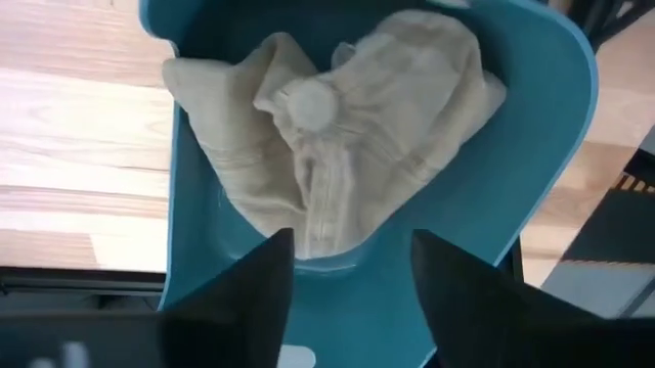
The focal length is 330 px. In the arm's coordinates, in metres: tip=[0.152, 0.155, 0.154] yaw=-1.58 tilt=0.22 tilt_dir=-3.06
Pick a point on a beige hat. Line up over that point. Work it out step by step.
Beige hat: at (328, 133)
Spot straight below the gripper: (347, 157)
Offset right in the picture ≈ -0.009 m
Offset up in the picture ≈ 0.011 m
Picture right, in the arm's axes = (cos(yaw), sin(yaw)) = (cos(-1.58), sin(-1.58)) = (-0.009, -1.000)
Picture up, in the arm's axes = (-sin(yaw), cos(yaw)) = (1.000, -0.009)
Move = offset right × picture right + offset up × picture up = -0.009 × (-0.009, -1.000) + 0.011 × (1.000, -0.009) = (0.011, 0.009) m
Target = tip + move = (0.152, 0.155) + (0.011, 0.009) = (0.163, 0.164) m
Length of the move = √(0.011² + 0.009²) = 0.014 m
Lined up already (within 0.02 m)? 0.014 < 0.02, so yes
